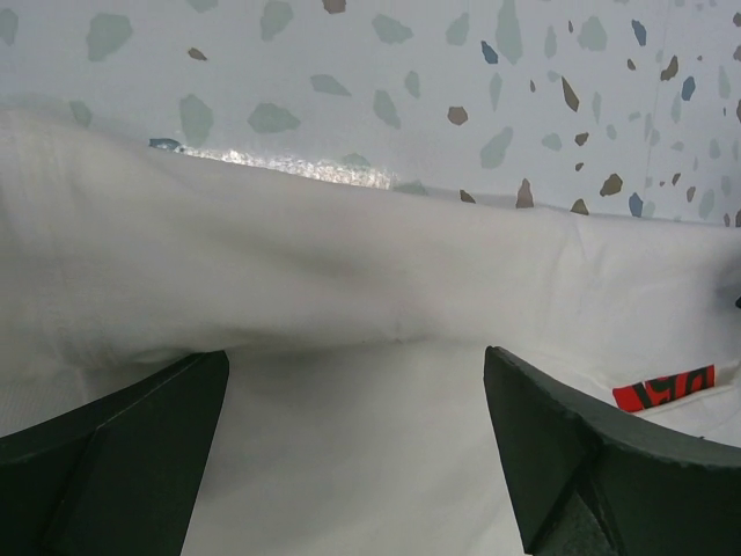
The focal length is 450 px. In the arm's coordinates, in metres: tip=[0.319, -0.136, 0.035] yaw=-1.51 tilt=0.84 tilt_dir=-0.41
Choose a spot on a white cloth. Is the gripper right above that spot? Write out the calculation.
White cloth: at (356, 304)
Going straight down, the gripper lands at: (326, 340)
Offset right in the image: about 0.012 m
Offset up in the image: about 0.012 m
Image right, in the arm's axes = (cos(yaw), sin(yaw)) = (cos(-1.51), sin(-1.51)) = (0.061, -0.998)
Image up, in the arm's axes = (-sin(yaw), cos(yaw)) = (0.998, 0.061)
Move = offset right * image right + offset up * image up = 0.012 * (0.061, -0.998) + 0.012 * (0.998, 0.061) = (0.013, -0.011) m
Goal = tip + move = (0.319, -0.136) + (0.013, -0.011) = (0.332, -0.147) m
Distance to move = sqrt(0.013^2 + (-0.011)^2) = 0.017 m
Lined up (within 0.02 m)? 0.017 < 0.02, so yes
